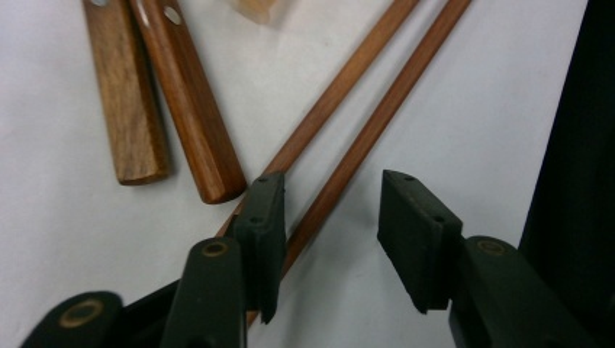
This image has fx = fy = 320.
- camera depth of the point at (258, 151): 11.3 cm.
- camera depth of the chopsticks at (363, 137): 11.3 cm.
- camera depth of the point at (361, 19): 11.4 cm.
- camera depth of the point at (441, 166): 11.4 cm.
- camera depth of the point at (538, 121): 11.5 cm.
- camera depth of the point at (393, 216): 8.6 cm.
